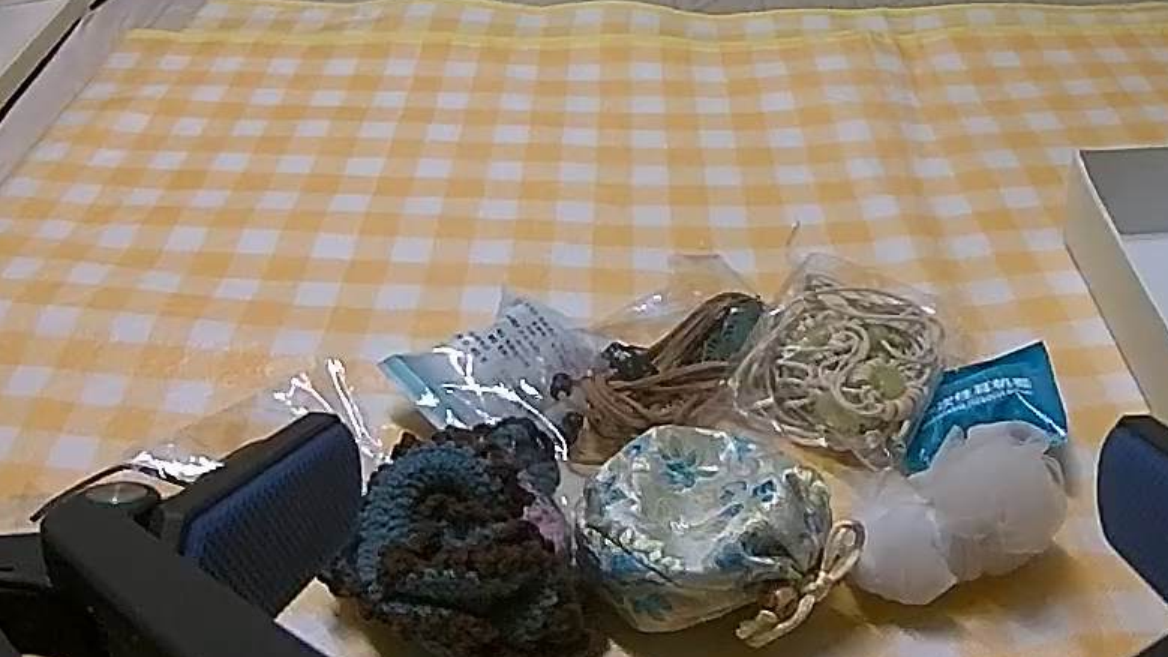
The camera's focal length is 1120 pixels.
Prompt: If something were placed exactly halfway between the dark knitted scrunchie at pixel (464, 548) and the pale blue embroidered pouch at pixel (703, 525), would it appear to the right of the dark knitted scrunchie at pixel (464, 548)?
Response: yes

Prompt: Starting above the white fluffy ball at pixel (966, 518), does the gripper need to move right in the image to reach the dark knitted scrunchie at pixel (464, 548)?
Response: no

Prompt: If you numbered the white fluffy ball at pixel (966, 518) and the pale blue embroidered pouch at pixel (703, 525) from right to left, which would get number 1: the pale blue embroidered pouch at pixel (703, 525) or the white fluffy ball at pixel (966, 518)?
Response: the white fluffy ball

